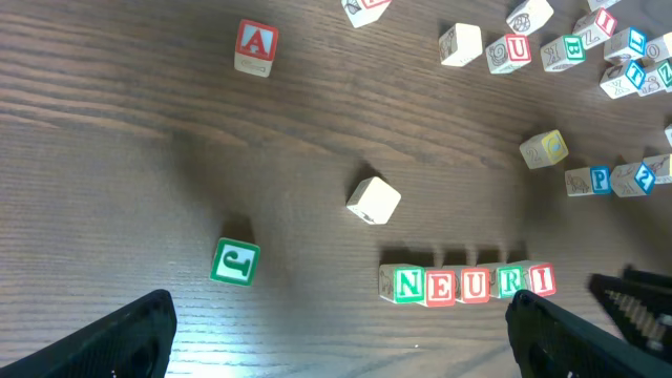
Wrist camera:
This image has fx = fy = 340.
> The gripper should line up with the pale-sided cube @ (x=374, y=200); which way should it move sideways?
right
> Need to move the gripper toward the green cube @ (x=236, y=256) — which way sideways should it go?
left
